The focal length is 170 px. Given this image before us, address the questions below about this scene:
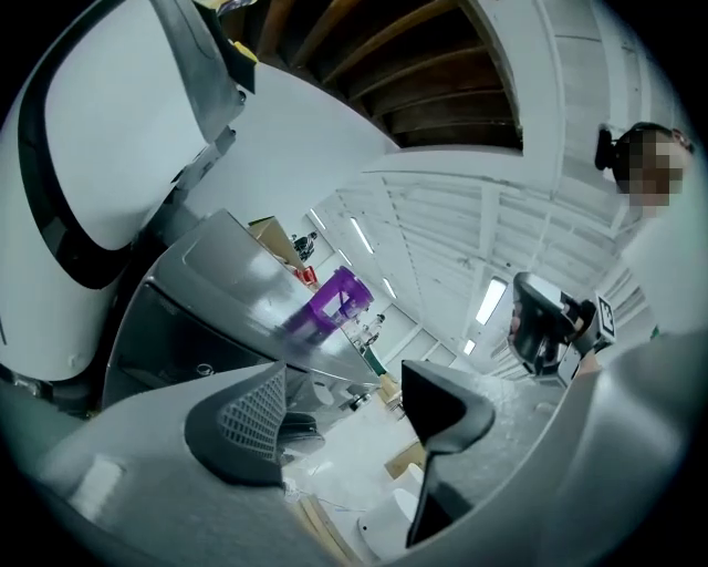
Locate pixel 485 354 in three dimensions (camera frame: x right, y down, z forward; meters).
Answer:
(3.438, 1.890, 3.454)

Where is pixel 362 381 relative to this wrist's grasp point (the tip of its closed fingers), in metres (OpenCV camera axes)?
(0.015, 0.169, 0.231)

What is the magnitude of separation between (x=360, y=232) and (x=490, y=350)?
438.1cm

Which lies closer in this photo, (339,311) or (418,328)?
(339,311)

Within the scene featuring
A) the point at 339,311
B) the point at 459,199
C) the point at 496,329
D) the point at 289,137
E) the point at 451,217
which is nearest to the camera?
the point at 339,311

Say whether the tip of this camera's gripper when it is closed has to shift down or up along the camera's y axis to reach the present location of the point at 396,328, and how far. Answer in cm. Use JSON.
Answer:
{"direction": "down", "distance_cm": 170.3}

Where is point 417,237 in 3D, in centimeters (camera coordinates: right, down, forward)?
(117.4, -79.5, 282.9)

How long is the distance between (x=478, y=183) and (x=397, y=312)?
565.5cm

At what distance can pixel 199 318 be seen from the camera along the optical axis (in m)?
0.119

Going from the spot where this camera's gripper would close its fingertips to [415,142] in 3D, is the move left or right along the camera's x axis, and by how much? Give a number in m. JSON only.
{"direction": "right", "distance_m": 0.679}

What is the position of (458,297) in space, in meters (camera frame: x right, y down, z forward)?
(2.203, 0.320, 3.115)

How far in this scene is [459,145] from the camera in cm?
108.1

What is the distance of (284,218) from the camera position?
149.3 centimetres

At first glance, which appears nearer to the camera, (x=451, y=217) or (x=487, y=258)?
(x=487, y=258)

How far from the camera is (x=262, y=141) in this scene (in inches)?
38.83

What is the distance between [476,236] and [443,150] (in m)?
1.196

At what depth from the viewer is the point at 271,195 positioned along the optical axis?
1.287 metres

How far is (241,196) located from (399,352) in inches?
245.53

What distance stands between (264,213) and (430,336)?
6.190 m

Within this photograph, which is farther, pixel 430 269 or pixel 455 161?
pixel 430 269

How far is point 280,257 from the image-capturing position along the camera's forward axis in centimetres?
125.9

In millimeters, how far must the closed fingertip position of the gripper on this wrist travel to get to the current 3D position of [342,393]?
262

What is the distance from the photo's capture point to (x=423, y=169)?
1.492 m

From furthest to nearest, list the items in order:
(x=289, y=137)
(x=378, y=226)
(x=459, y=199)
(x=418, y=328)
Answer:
(x=418, y=328), (x=378, y=226), (x=459, y=199), (x=289, y=137)

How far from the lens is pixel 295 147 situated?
3.788 ft

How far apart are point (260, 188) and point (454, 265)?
2.926m

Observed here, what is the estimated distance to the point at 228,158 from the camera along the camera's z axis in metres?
0.922
